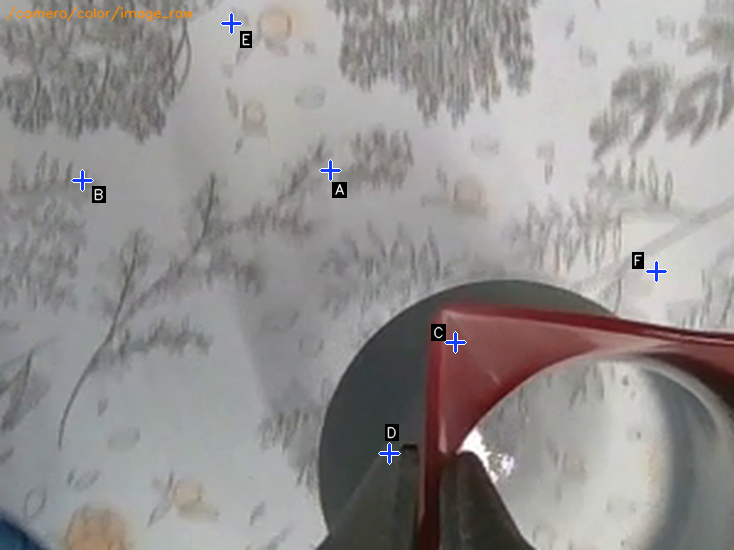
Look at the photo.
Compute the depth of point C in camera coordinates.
~14.0 centimetres
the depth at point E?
~30.4 centimetres
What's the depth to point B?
~30.3 centimetres
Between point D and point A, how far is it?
~17.5 centimetres
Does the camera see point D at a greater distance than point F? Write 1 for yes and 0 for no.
0
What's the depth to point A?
~30.4 centimetres
